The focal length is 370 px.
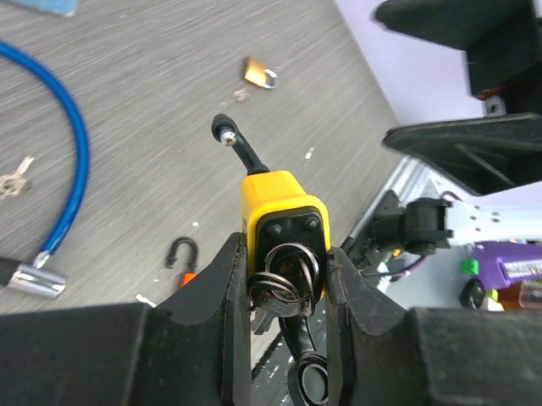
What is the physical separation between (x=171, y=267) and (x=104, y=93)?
0.687 feet

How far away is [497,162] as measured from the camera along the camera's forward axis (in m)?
0.194

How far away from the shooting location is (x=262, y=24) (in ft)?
1.914

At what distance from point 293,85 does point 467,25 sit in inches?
16.05

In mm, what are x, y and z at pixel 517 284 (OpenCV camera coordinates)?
(636, 211, 887)

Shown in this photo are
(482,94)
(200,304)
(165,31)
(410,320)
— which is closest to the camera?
(410,320)

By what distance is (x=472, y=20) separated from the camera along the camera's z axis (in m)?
0.210

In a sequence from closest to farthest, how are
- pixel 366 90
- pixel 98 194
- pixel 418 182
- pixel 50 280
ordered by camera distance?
pixel 50 280 → pixel 98 194 → pixel 366 90 → pixel 418 182

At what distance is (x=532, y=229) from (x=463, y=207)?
94 millimetres

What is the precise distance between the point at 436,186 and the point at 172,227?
650 mm

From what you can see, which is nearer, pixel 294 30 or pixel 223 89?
pixel 223 89

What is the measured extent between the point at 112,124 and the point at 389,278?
0.526 meters

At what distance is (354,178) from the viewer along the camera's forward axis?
26.06 inches

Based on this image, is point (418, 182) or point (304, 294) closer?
point (304, 294)

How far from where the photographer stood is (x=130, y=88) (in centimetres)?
44.1

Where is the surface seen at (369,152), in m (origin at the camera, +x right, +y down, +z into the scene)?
(0.194, -0.099, 0.703)

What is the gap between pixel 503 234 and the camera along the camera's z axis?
0.495m

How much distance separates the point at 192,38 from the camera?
502mm

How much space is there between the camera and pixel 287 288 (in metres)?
0.124

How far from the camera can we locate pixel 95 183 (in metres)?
0.402

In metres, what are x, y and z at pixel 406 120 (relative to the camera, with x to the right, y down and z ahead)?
(0.311, -0.188, 0.811)

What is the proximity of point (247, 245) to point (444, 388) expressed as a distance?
0.333 ft

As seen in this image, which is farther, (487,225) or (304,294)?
(487,225)
